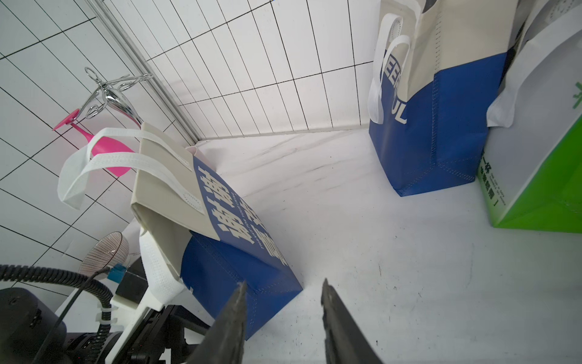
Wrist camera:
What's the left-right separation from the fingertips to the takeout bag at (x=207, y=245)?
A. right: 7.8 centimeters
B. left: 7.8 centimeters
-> B
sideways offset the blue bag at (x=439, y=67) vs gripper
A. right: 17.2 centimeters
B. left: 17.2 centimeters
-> A
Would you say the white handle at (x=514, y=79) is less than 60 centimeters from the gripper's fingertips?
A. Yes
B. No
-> A
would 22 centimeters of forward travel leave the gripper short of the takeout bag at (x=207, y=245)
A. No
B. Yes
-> A
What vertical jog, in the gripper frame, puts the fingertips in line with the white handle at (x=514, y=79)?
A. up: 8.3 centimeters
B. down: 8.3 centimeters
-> A
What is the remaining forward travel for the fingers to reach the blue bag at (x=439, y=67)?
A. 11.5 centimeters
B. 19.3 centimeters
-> B
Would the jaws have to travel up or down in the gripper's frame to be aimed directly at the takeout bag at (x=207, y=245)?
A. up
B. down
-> B
